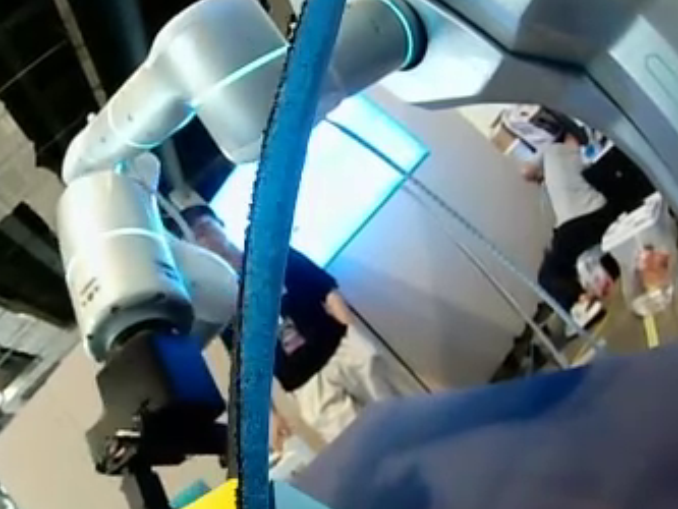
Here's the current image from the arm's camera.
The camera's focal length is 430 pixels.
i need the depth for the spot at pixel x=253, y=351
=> 8 cm
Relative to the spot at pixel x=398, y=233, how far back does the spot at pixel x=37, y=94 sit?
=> 147 cm
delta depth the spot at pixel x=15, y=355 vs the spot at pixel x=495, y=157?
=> 286 cm
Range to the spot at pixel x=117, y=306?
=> 28 cm
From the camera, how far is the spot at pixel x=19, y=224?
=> 462 cm
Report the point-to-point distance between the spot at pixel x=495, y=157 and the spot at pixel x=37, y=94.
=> 475 cm
